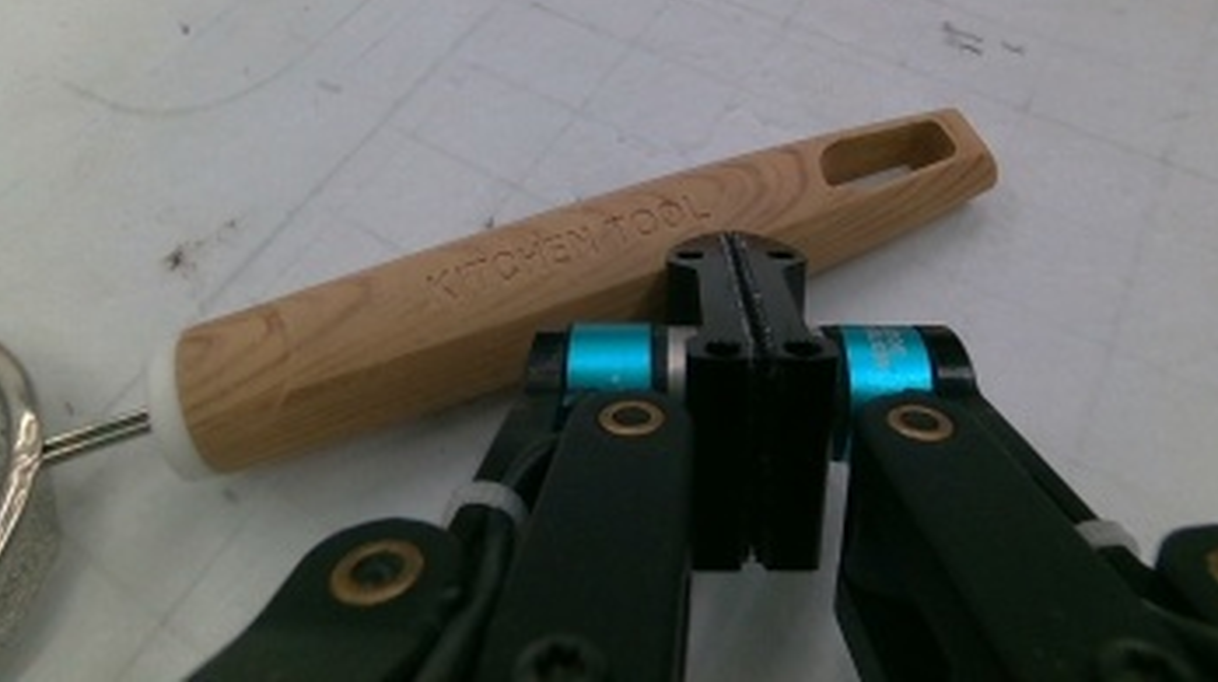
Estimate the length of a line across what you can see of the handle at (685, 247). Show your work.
Real span: about 12.3 cm
Opposite edges: (155, 420), (988, 150)
Apparent span = sqrt((988 - 155)^2 + (420 - 150)^2) = 876 px
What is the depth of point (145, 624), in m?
0.098
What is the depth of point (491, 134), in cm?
13.9
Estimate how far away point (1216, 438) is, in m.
0.106
